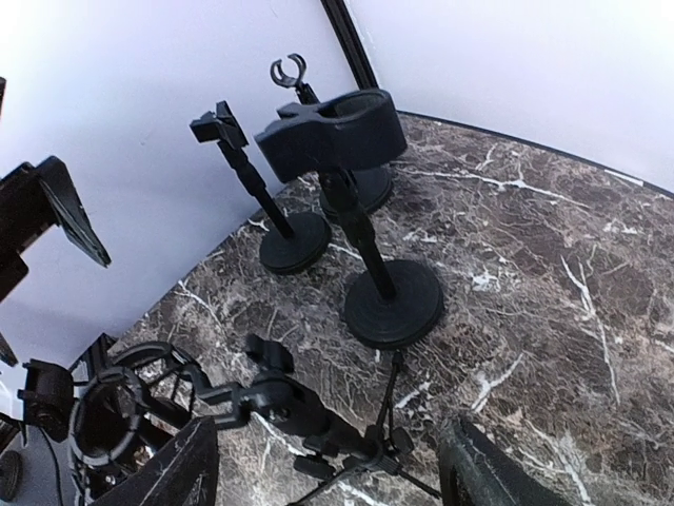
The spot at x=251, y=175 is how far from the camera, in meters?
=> 0.426 meters from the camera.
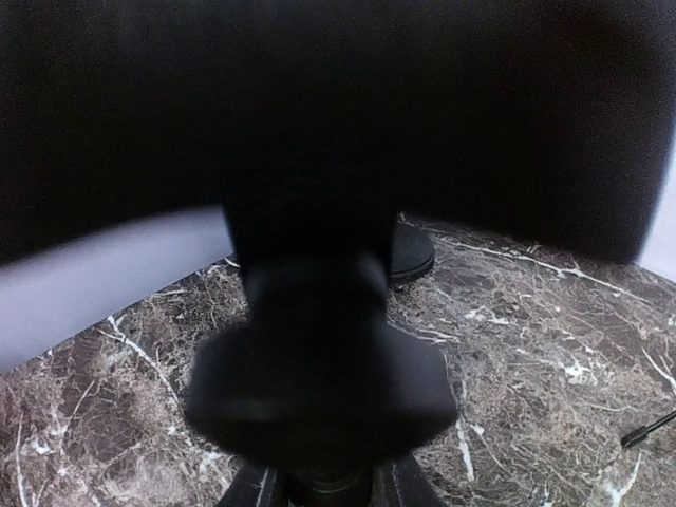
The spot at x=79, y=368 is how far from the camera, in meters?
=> 0.291 meters from the camera.
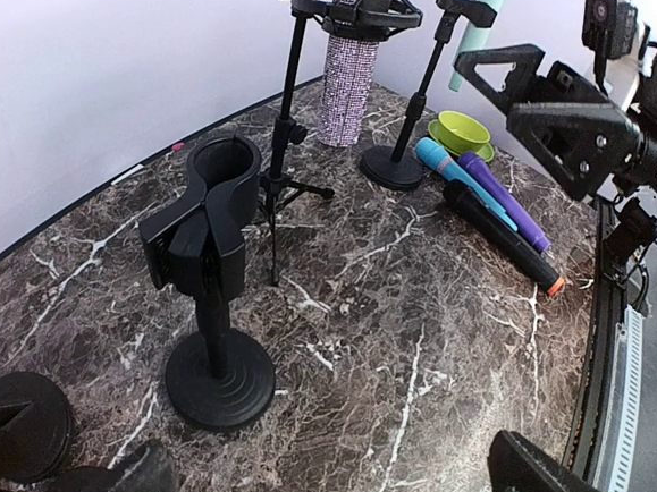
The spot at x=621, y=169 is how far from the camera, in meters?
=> 0.250 meters from the camera.
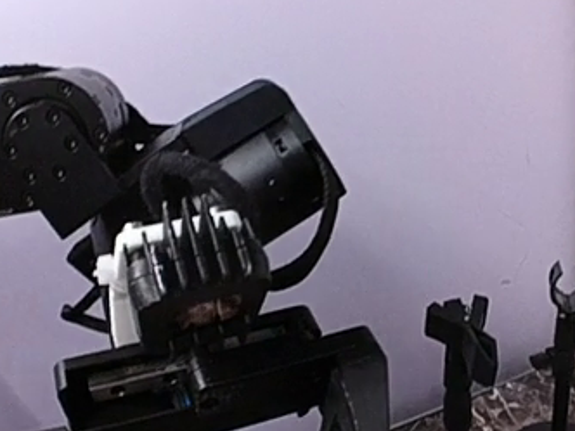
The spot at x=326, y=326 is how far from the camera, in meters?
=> 0.636 meters from the camera.
